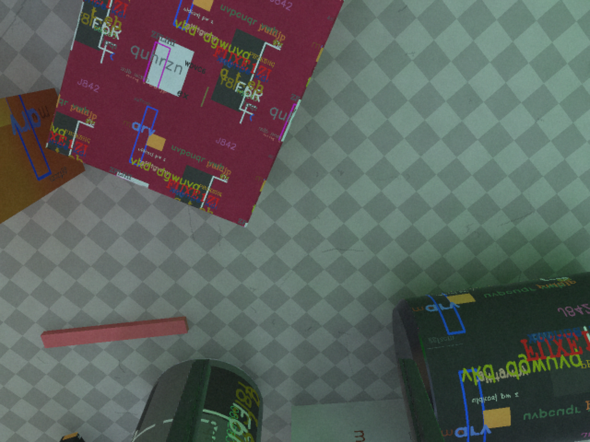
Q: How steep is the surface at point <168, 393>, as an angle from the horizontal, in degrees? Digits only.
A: 90
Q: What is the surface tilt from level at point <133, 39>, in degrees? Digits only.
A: 0
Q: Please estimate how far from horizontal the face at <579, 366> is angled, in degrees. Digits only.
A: 31
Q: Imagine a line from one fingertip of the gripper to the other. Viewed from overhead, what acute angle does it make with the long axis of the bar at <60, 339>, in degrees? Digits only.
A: 6
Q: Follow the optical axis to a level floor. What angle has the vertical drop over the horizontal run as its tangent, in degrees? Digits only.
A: 69
